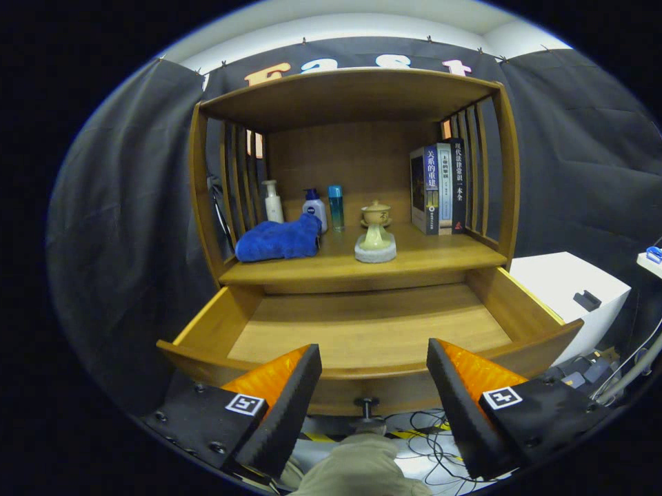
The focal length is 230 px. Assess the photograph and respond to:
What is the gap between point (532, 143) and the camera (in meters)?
0.65

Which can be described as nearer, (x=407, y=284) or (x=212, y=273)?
(x=212, y=273)

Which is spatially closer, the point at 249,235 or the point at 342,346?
the point at 342,346

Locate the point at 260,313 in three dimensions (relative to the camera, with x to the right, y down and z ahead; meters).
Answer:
(-0.160, 0.161, 0.462)

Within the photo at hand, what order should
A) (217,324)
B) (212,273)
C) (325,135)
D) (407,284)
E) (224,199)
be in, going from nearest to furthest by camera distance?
1. (217,324)
2. (212,273)
3. (224,199)
4. (407,284)
5. (325,135)

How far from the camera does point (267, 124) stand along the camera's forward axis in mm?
504

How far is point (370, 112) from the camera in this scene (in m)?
0.48

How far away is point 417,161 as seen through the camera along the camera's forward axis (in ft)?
1.65

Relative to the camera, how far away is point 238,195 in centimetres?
47.5

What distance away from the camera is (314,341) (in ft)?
1.20

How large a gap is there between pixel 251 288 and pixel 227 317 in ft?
0.39

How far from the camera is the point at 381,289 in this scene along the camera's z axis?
49.5 cm

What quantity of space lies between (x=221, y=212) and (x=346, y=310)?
0.97 meters

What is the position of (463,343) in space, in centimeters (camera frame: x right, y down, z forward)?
(20.8, 17.9, 28.8)

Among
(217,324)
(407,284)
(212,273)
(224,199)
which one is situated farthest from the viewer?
(407,284)

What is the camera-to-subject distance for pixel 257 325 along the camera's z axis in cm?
42.3

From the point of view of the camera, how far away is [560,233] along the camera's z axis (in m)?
0.75

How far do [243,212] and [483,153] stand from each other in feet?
1.78

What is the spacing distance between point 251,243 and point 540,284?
731 mm

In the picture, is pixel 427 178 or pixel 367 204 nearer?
pixel 427 178

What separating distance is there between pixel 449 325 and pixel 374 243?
21.8 cm

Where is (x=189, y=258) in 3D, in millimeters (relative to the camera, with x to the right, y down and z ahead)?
(-742, 52, 1007)

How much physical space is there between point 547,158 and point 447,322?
1156 mm
